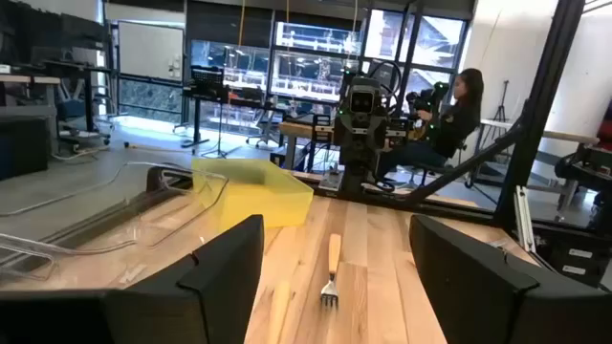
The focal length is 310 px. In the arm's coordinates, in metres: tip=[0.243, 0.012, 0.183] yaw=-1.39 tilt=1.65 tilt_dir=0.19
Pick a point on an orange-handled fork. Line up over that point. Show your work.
Orange-handled fork: pixel (331, 272)
Spot straight below the gripper: below the image
Gap right in the image ≈ 0.051 m
Gap up in the image ≈ 0.290 m
Image right, in the arm's axes = (cos(yaw), sin(yaw)) = (cos(-1.39), sin(-1.39)) = (0.180, -0.984)
Image up, in the arm's axes = (-sin(yaw), cos(yaw)) = (0.984, 0.180)
Move = gap right * image right + gap up * image up = 0.051 * (0.180, -0.984) + 0.290 * (0.984, 0.180) = (0.295, 0.002) m
New position = tip + move = (0.243, 0.012) + (0.295, 0.002) = (0.538, 0.014) m
Distance to move = sqrt(0.295^2 + 0.002^2) = 0.295 m
Already lined up (within 0.02 m)? 0.295 >= 0.02, so no
